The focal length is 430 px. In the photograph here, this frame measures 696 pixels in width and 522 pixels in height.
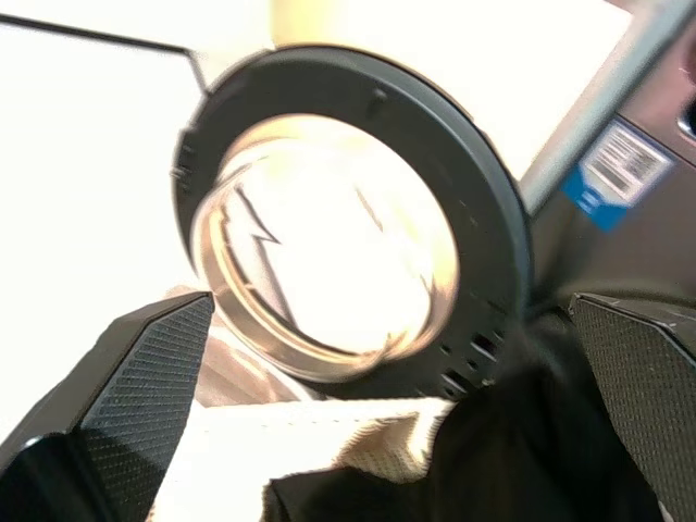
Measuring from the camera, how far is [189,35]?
4.421ft

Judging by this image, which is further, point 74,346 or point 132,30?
point 132,30

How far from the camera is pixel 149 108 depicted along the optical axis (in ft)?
3.82

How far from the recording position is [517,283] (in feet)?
1.14

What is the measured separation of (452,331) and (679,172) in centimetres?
21.1

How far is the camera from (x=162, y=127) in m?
1.12

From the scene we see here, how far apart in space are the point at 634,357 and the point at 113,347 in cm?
10.1

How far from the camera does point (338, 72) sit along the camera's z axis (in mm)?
342

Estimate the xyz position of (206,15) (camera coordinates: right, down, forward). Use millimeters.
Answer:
(-389, -704, 1179)

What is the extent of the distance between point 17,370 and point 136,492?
0.71 meters

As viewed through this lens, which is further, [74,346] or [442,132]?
[74,346]

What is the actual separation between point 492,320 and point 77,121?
1093mm

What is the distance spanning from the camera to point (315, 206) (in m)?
0.39

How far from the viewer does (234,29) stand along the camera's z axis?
1003 millimetres

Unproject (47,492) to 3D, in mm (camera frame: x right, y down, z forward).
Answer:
(-41, 31, 58)

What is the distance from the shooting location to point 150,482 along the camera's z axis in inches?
3.16

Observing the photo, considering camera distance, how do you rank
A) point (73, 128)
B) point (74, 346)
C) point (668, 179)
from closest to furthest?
point (668, 179), point (74, 346), point (73, 128)

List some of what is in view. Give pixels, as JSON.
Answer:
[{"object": "blue sticker", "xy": [616, 172]}]
